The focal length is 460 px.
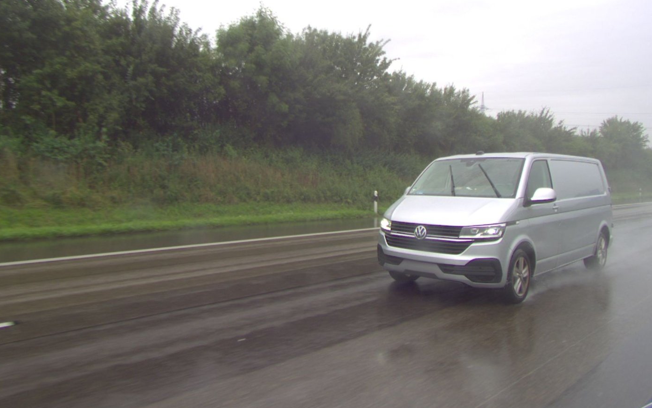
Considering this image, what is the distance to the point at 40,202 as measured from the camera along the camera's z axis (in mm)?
14180

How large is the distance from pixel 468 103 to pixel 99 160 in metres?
31.0

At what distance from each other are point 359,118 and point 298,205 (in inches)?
366

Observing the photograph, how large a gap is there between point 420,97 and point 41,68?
2565 cm

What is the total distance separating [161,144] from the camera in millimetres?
19548

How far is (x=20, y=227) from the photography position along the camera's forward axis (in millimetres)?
12109

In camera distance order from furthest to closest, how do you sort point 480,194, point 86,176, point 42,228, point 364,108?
point 364,108, point 86,176, point 42,228, point 480,194

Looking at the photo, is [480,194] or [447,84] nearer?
[480,194]

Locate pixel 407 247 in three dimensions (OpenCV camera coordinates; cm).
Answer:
(111, 58, 661)

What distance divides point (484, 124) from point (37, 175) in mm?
37470

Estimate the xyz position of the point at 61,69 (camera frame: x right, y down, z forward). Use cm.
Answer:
(-1011, -493, 1666)

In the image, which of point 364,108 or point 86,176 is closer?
point 86,176

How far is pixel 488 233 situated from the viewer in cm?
601

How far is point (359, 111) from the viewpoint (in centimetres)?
2932

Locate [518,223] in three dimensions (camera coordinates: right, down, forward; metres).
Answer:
(2.35, 0.23, 5.96)

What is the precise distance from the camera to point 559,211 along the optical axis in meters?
6.82

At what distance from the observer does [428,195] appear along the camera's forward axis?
23.0 feet

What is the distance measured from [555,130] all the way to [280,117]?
130 ft

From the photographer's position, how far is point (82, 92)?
18077mm

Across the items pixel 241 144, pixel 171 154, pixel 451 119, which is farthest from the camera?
pixel 451 119

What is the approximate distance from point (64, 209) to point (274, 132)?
15094 mm

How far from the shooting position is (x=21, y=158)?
15.1 meters

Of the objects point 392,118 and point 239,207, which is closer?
point 239,207
